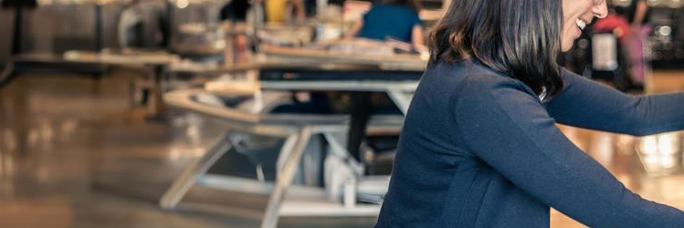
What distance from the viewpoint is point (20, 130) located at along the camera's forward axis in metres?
9.79

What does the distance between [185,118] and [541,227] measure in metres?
9.38

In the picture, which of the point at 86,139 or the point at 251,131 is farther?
the point at 86,139

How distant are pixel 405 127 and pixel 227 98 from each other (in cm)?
485

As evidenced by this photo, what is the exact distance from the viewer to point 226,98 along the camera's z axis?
634 cm

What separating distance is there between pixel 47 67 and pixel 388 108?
7.42m

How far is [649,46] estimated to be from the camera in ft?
49.1

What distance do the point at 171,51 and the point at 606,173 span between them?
1380 centimetres

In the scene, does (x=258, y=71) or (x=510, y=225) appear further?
(x=258, y=71)

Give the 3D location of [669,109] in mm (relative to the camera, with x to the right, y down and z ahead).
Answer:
(637, -8, 2063)

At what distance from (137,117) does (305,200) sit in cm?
566

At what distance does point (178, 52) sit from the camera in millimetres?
13300

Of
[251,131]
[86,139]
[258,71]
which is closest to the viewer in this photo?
[258,71]

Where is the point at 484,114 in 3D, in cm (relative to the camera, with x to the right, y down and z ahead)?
(19, 0, 143)

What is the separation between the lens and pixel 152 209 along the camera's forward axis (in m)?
6.19

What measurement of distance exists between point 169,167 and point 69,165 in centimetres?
70

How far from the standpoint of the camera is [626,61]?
13.4 metres

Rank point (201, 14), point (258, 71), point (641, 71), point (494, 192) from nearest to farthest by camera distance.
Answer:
point (494, 192) < point (258, 71) < point (641, 71) < point (201, 14)

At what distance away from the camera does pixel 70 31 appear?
17.7 m

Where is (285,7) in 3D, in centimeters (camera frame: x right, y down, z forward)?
(-66, -126, 1296)

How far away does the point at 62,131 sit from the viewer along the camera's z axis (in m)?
9.73

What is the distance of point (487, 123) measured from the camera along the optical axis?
4.69 ft

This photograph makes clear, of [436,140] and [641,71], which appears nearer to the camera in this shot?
[436,140]
